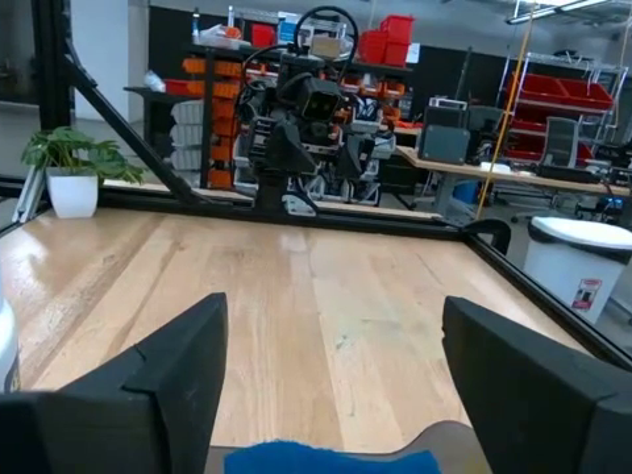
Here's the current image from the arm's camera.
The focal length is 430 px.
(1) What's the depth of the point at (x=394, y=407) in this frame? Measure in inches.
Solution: 13.9
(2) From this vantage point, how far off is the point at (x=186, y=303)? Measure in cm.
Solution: 46.1
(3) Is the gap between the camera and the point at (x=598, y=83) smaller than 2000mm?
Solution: no
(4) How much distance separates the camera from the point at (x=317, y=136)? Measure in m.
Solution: 0.592
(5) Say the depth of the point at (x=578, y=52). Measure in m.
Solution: 5.170
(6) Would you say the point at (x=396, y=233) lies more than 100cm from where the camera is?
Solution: no
